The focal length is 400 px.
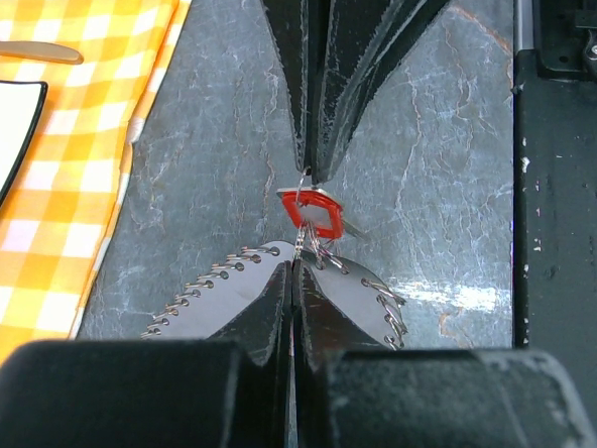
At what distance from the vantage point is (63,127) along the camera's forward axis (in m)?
0.318

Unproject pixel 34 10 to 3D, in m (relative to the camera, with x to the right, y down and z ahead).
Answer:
(-0.252, -0.204, 0.373)

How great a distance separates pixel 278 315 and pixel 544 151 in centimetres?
25.1

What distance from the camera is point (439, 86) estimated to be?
0.295 m

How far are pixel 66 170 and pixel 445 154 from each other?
0.282m

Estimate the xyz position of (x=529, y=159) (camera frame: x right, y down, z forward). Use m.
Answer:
(0.156, -0.043, 0.265)

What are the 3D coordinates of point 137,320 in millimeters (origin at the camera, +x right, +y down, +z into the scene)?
(-107, 64, 262)

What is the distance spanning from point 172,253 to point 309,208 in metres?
0.158

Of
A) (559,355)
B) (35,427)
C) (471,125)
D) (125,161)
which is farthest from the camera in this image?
(125,161)

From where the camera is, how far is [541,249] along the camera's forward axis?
244 mm

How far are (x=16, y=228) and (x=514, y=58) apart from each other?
395 mm

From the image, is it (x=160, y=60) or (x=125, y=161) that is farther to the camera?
(x=160, y=60)

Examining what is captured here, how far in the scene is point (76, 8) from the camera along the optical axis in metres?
0.366

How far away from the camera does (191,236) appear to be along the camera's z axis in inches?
10.92

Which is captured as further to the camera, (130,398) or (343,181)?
(343,181)

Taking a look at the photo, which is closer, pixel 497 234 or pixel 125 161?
pixel 497 234

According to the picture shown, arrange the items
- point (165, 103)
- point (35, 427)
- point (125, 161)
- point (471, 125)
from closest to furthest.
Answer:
point (35, 427) < point (471, 125) < point (125, 161) < point (165, 103)

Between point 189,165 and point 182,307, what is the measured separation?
0.146m

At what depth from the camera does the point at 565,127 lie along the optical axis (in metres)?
0.269

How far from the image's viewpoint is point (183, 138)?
1.007 feet

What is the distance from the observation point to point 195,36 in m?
0.342

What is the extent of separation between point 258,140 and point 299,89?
19.6 centimetres

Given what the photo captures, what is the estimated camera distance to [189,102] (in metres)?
0.318
